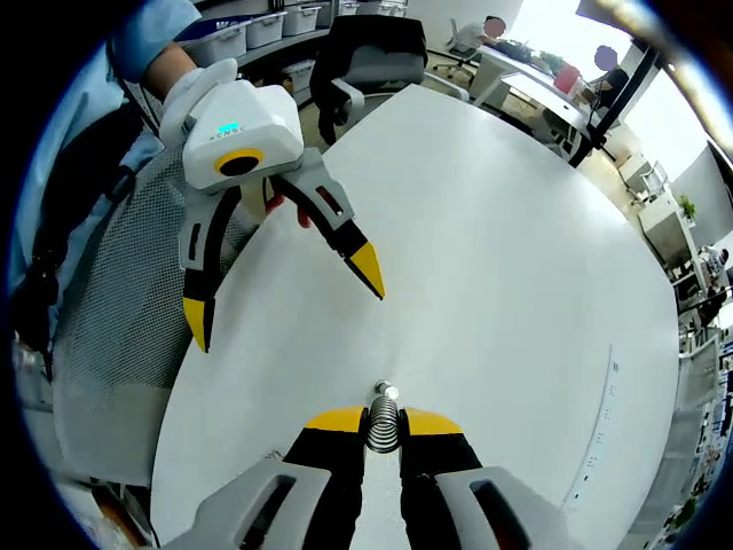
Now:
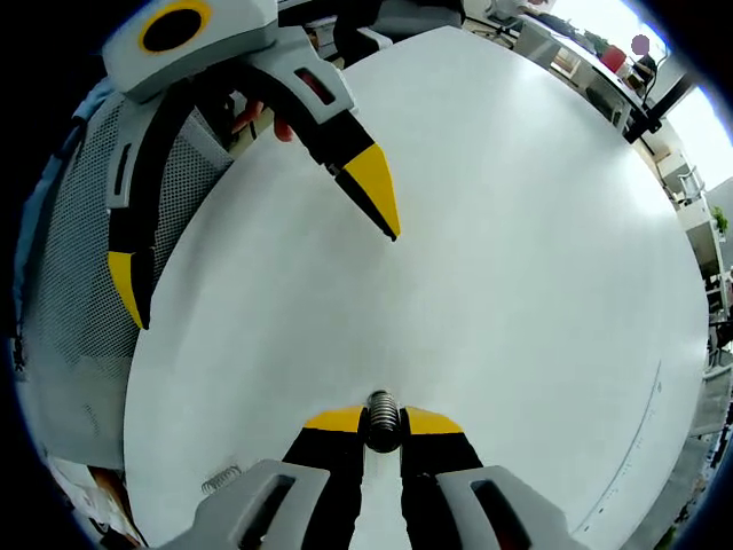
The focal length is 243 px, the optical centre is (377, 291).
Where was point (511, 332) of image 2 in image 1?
[462, 338]
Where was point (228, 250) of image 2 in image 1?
[263, 295]
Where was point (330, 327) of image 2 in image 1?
[342, 343]
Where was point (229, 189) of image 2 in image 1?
[257, 249]
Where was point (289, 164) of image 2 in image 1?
[301, 232]
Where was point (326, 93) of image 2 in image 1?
[336, 205]
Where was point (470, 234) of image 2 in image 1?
[428, 276]
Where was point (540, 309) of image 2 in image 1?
[483, 321]
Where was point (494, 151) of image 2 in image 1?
[445, 212]
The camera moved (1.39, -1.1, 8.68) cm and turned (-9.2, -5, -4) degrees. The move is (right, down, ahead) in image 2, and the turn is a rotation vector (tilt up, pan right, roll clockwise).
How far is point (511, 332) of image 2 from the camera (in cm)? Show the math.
Same point in image 1: (462, 338)
Lens distortion: too large to triangulate
Depth ≈ 15.2 cm
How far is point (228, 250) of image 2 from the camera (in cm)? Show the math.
Same point in image 1: (263, 295)
Lens distortion: too large to triangulate
Depth ≈ 15.5 cm
